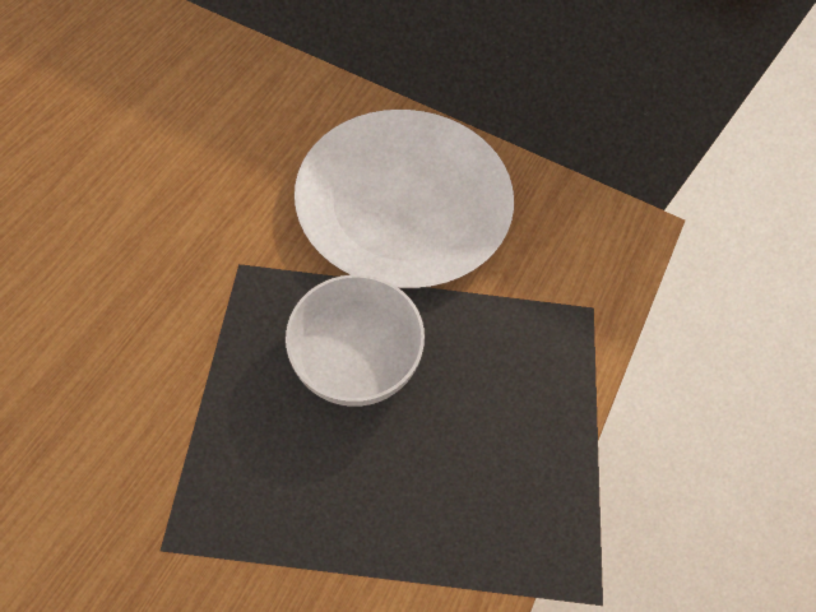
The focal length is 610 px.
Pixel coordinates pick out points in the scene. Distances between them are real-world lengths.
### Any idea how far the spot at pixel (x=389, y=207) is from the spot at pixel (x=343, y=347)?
Approximately 16.7cm

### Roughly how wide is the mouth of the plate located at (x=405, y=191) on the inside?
Approximately 22.4cm

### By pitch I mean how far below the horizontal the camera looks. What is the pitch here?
Approximately 63 deg

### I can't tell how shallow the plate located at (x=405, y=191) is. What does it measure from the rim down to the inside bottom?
Approximately 1.4cm

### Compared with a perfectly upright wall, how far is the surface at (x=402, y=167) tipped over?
Approximately 90 deg

